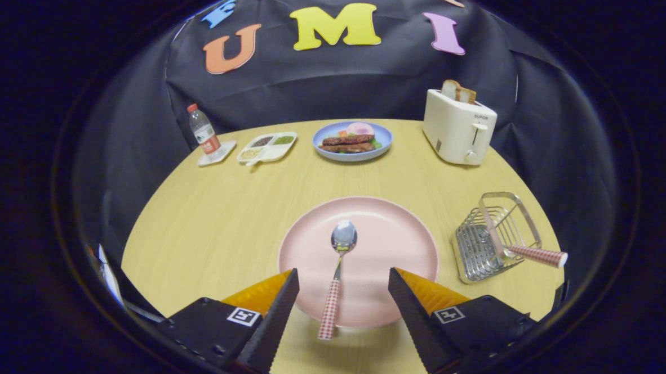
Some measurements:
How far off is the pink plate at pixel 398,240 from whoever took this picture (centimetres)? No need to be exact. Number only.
22
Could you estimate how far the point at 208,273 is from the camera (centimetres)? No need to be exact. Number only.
20
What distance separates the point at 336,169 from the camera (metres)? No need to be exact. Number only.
0.38
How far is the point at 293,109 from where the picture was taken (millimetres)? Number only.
680
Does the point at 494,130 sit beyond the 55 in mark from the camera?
No.
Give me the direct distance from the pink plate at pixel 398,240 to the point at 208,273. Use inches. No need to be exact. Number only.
12
